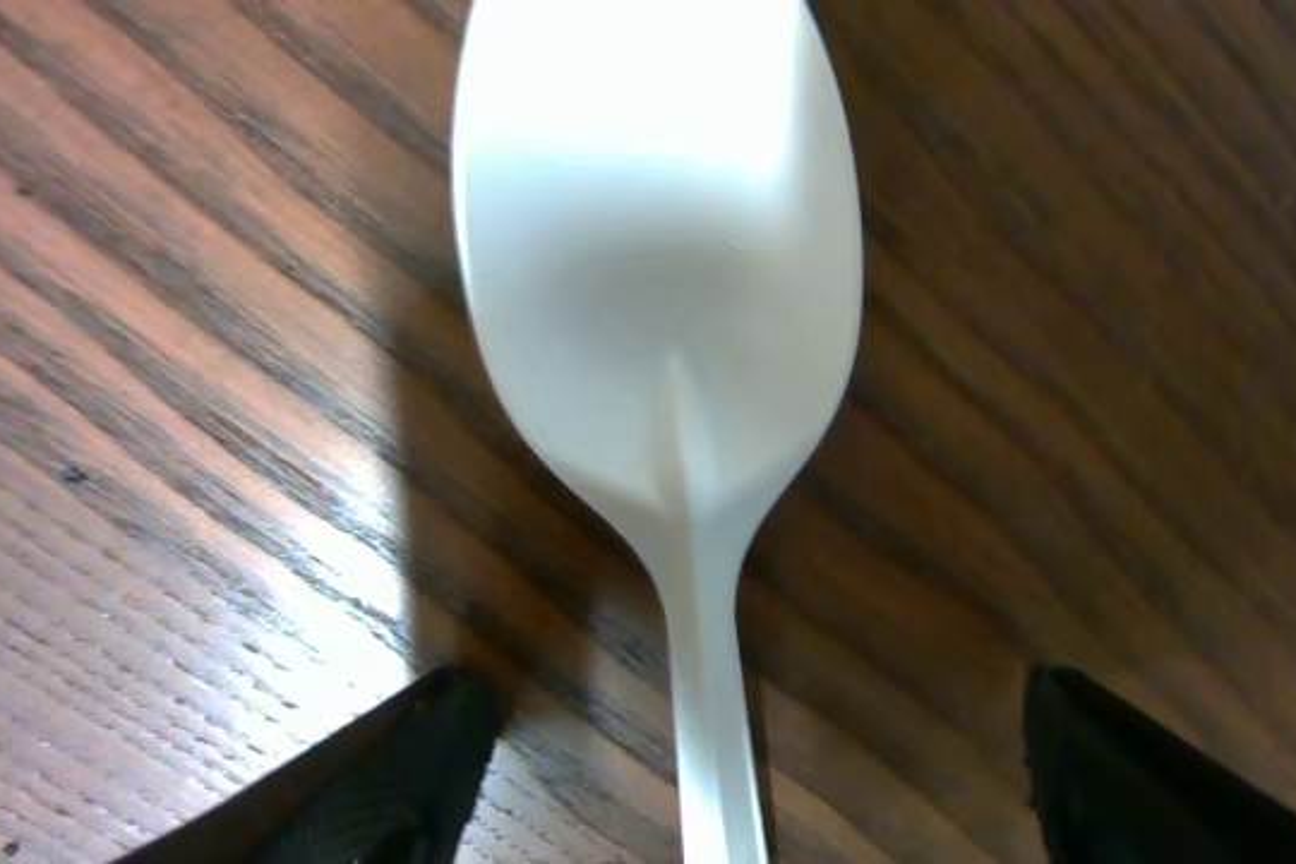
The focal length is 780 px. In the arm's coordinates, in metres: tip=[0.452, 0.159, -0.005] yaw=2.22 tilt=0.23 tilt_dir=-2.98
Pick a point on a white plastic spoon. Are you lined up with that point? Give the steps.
White plastic spoon: at (658, 195)
Where the gripper would land: (737, 694)
Offset right in the image: about -0.010 m
Offset up in the image: about 0.060 m
Image right, in the arm's axes = (cos(yaw), sin(yaw)) = (cos(2.22), sin(2.22)) = (-0.605, 0.797)
Image up, in the arm's axes = (-sin(yaw), cos(yaw)) = (-0.797, -0.605)
Move = offset right * image right + offset up * image up = -0.010 * (-0.605, 0.797) + 0.060 * (-0.797, -0.605) = (-0.042, -0.044) m
Target = tip + move = (0.452, 0.159) + (-0.042, -0.044) = (0.410, 0.115) m
Length of the move = sqrt((-0.042)^2 + (-0.044)^2) = 0.061 m
Lined up (within 0.02 m)? 0.061 >= 0.02, so no
